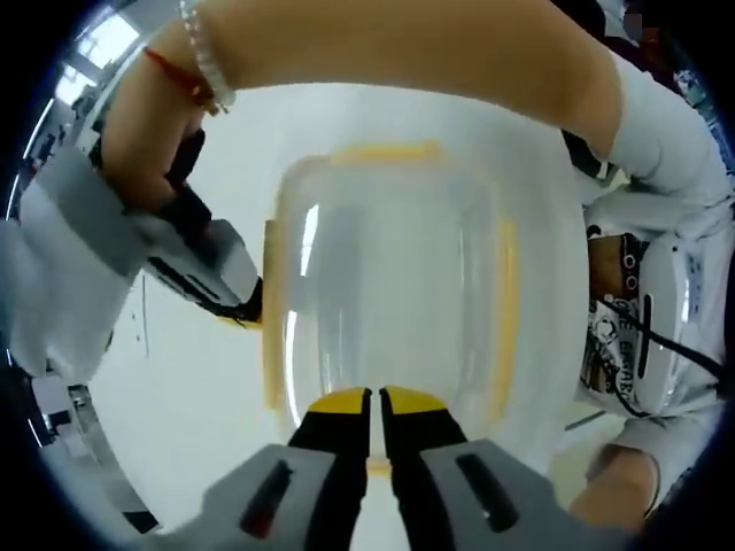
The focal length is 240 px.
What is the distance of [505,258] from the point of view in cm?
19.1

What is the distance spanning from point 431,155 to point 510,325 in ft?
0.559

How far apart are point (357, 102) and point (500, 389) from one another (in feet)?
1.056

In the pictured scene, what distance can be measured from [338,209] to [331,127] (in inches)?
3.69

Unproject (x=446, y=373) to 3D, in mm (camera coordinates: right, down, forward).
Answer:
(62, 85, 191)

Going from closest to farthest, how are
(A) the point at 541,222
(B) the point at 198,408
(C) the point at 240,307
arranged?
(C) the point at 240,307
(A) the point at 541,222
(B) the point at 198,408

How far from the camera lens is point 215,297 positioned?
11.0cm

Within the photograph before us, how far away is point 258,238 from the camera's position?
0.701 feet

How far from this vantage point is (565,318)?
0.593 ft

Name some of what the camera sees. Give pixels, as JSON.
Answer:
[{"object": "clear storage box", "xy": [391, 287]}]

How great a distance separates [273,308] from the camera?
207 millimetres

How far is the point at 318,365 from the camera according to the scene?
0.661 ft

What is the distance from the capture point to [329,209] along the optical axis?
208mm

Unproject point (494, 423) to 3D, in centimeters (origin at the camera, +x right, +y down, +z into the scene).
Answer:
(11.7, 14.4, 18.2)

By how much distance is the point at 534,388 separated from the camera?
0.180 m

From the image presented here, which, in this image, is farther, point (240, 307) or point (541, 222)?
point (541, 222)

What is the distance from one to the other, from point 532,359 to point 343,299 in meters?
0.185
